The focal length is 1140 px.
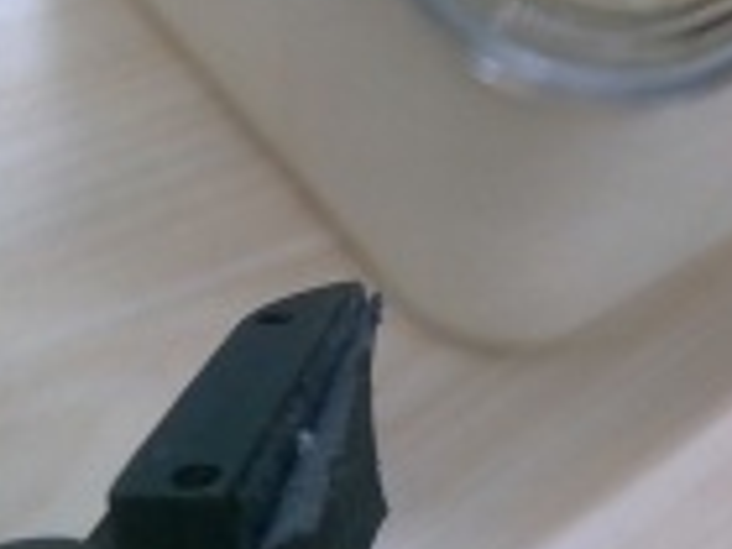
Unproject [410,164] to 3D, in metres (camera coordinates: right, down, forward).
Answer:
(0.008, -0.018, 0.188)

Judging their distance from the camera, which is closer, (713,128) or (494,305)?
(713,128)

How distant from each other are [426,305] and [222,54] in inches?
2.63

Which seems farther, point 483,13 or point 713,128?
point 713,128

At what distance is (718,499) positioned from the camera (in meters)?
0.203

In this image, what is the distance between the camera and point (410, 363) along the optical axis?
0.215m

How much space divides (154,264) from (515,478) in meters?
0.079

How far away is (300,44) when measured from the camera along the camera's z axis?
0.659 ft

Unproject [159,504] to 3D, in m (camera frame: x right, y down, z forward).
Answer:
(-0.012, 0.014, 0.072)

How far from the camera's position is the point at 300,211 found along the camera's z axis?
0.234 m

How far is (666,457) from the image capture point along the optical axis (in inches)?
8.17

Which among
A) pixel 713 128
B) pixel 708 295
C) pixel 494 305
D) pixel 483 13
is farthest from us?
pixel 708 295

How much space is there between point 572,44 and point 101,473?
10.6 centimetres

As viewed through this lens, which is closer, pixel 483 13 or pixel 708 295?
pixel 483 13

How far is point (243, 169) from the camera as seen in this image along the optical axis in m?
0.240

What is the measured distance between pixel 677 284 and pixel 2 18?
154 millimetres

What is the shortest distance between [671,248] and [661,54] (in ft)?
0.214

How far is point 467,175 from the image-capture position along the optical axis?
0.178 meters

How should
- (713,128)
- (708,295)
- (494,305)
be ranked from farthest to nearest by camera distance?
(708,295) → (494,305) → (713,128)

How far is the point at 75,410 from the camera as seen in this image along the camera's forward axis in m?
0.205

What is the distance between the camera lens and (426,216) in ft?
0.636

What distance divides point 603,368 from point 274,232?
0.070 m

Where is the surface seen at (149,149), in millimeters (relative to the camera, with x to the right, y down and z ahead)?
(-42, -25, 240)
